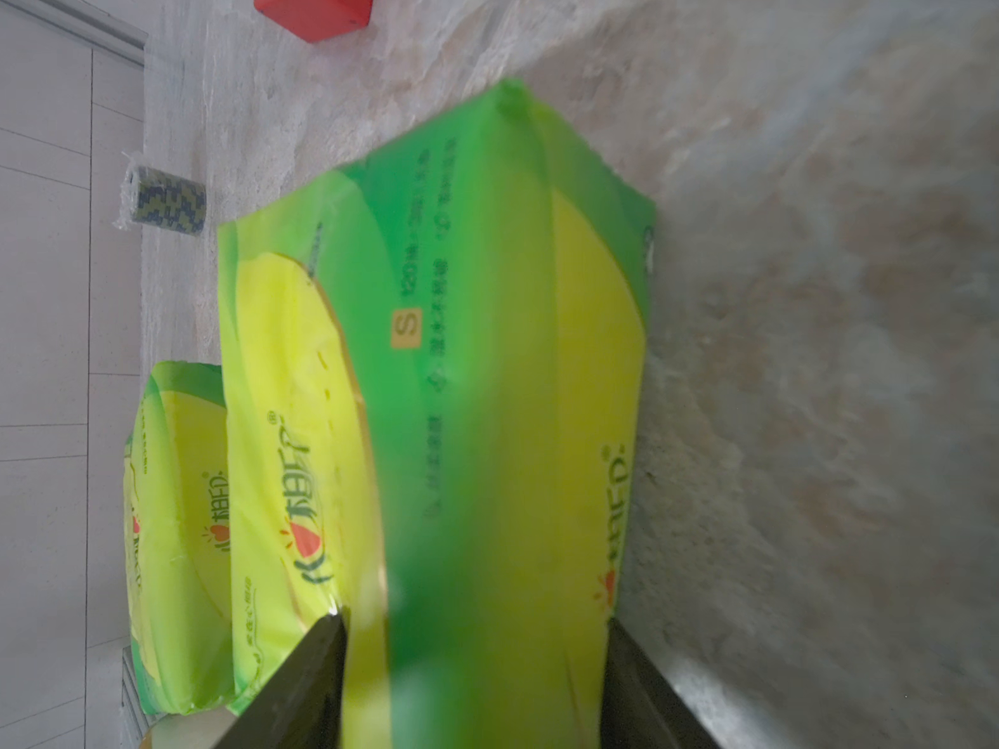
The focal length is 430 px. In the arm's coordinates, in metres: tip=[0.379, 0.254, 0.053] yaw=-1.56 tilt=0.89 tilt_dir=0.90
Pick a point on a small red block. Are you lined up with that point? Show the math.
Small red block: pixel (295, 13)
Spot straight below the gripper: (466, 634)
Offset right in the picture ≈ -0.121 m
Offset up in the picture ≈ 0.217 m
Picture right, in the arm's axes = (cos(yaw), sin(yaw)) = (cos(-1.56), sin(-1.56)) = (0.011, -1.000)
Picture up, in the arm's axes = (-sin(yaw), cos(yaw)) = (1.000, 0.011)
Move = offset right · picture right + offset up · picture up = -0.121 · (0.011, -1.000) + 0.217 · (1.000, 0.011) = (0.216, 0.123) m
Goal = tip + move = (0.379, 0.254) + (0.216, 0.123) = (0.595, 0.377) m
Distance to move = √(0.216² + 0.123²) = 0.249 m
Lined up (within 0.02 m)? 0.249 ≥ 0.02, so no
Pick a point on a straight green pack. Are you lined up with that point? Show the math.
Straight green pack: pixel (176, 475)
Spot straight below the gripper: (466, 634)
Offset right in the picture ≈ -0.140 m
Offset up in the picture ≈ 0.022 m
Picture right, in the arm's axes = (cos(yaw), sin(yaw)) = (cos(-1.56), sin(-1.56)) = (0.011, -1.000)
Picture up, in the arm's axes = (-sin(yaw), cos(yaw)) = (1.000, 0.011)
Move = offset right · picture right + offset up · picture up = -0.140 · (0.011, -1.000) + 0.022 · (1.000, 0.011) = (0.020, 0.140) m
Goal = tip + move = (0.379, 0.254) + (0.020, 0.140) = (0.399, 0.394) m
Distance to move = √(0.020² + 0.140²) = 0.141 m
Lined up (within 0.02 m)? 0.141 ≥ 0.02, so no
